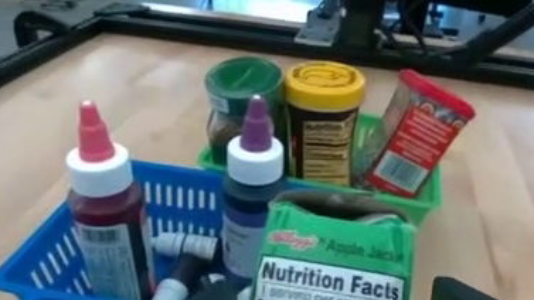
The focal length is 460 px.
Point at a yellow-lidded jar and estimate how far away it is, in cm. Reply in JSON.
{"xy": [323, 84], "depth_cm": 26.0}
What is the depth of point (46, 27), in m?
0.580
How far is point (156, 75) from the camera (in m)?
0.539
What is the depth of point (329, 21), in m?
0.677
